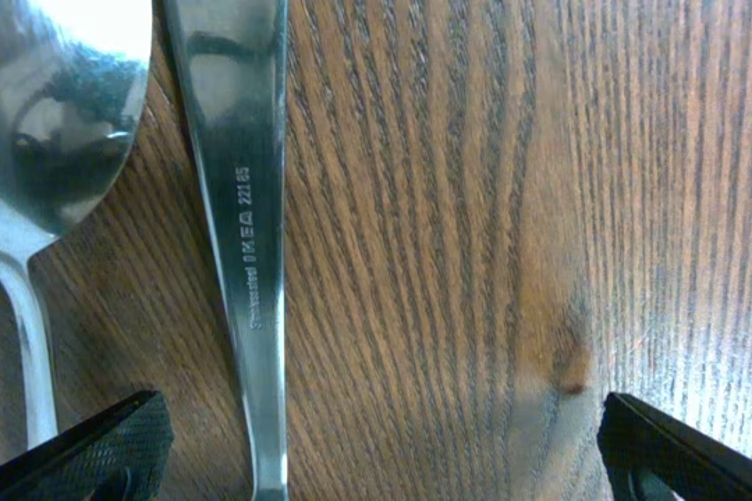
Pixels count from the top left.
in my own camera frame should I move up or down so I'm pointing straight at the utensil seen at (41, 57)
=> Go up.
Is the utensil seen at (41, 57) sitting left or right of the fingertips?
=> Left.
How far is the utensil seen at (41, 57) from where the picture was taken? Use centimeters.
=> Close to 6.2cm.
